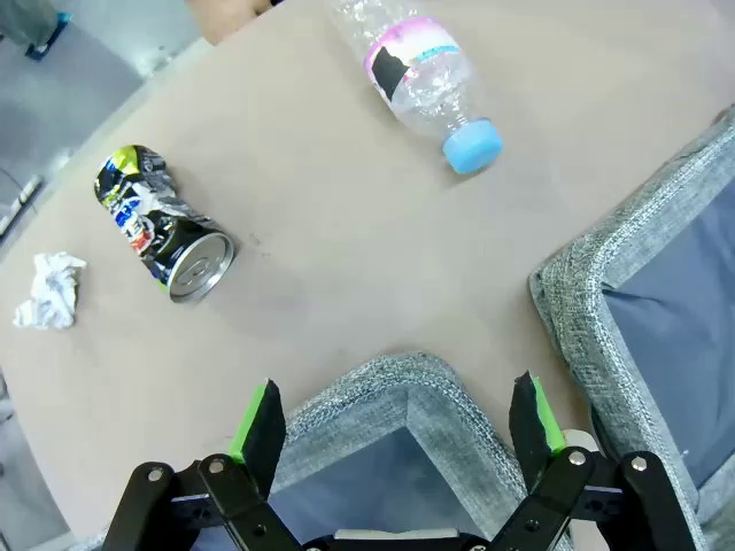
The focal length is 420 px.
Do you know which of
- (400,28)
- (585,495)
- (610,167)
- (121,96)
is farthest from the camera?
(121,96)

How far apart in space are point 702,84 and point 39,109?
2286 millimetres

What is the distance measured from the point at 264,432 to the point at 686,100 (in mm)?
335

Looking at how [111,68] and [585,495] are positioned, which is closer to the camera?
[585,495]

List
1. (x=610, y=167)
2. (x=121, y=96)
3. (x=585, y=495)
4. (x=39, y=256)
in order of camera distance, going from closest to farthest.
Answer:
1. (x=585, y=495)
2. (x=610, y=167)
3. (x=39, y=256)
4. (x=121, y=96)

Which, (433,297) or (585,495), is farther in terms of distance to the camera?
(433,297)

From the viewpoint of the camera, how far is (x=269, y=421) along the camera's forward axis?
4.78 inches

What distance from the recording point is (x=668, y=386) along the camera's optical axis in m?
0.20

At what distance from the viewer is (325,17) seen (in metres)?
0.27

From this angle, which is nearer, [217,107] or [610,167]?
[610,167]

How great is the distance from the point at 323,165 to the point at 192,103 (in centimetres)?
12.8

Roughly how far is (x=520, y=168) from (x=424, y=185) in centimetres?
6.1

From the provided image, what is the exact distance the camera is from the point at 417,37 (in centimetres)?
20.1

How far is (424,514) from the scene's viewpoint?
0.22 m

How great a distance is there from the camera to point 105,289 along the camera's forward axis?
278 millimetres

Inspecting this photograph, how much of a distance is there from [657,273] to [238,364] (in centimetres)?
26.8

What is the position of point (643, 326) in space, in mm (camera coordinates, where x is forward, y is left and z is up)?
(208, -159, -26)

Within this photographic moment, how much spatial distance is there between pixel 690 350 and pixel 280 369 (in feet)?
0.85

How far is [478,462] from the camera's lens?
8.35 inches

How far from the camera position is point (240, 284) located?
0.26 meters

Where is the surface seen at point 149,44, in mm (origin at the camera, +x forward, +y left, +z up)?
(1309, 893, 957)

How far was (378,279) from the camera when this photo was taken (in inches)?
9.66

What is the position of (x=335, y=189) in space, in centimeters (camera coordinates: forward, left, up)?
(25.5, 2.3, 5.8)
